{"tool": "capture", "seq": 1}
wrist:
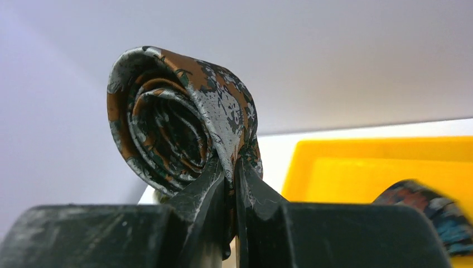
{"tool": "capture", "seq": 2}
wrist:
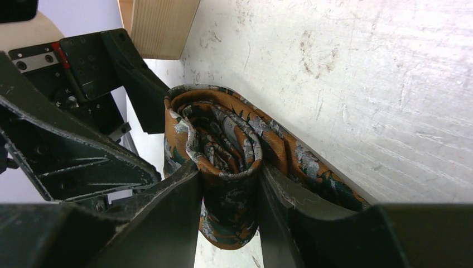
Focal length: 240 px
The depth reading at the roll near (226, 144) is 15.5cm.
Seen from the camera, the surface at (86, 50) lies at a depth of 19.8cm.
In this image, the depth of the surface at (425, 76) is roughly 7.9cm.
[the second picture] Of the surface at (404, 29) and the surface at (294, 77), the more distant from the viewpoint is the surface at (294, 77).
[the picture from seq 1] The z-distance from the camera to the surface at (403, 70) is 44.9cm.
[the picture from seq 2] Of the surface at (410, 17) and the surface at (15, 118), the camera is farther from the surface at (15, 118).
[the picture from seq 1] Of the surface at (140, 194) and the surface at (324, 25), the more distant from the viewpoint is the surface at (140, 194).
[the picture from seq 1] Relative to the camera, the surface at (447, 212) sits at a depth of 35.6cm.
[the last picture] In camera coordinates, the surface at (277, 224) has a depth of 8.2cm.
